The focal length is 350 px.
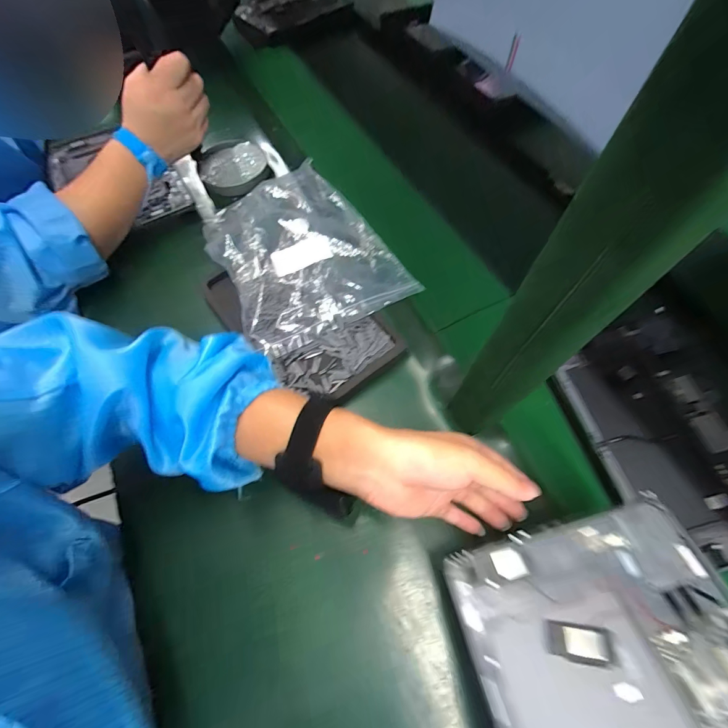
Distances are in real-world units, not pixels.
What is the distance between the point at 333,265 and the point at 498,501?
1.073ft

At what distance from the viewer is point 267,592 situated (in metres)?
0.35

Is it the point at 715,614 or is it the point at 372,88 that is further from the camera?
the point at 372,88

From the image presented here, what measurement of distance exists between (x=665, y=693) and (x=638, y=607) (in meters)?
0.04

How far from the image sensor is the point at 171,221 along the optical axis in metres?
0.51

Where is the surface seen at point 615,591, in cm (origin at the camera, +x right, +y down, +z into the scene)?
(17.0, 15.3, 23.7)

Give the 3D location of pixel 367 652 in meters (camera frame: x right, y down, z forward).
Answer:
(0.004, 0.249, 0.309)

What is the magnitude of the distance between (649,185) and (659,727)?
289 mm

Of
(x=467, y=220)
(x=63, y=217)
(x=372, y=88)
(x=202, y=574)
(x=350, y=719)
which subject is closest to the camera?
(x=350, y=719)

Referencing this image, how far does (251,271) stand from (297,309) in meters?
0.10

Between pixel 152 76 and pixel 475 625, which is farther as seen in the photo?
pixel 152 76

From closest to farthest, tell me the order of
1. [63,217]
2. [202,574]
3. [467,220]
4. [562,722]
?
[562,722] < [202,574] < [63,217] < [467,220]

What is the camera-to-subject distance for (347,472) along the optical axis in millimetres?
240

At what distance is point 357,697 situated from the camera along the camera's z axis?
0.969ft

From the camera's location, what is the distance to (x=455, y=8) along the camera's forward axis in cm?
67.6

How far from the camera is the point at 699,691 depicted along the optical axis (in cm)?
20.3

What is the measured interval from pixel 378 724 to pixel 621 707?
7.17 inches

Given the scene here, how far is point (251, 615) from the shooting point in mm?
344

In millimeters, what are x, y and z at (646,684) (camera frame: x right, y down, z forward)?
(169, 192, 211)

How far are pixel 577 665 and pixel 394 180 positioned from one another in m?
1.07

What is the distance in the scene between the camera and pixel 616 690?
0.696 feet

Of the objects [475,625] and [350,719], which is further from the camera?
[350,719]

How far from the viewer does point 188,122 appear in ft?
1.48
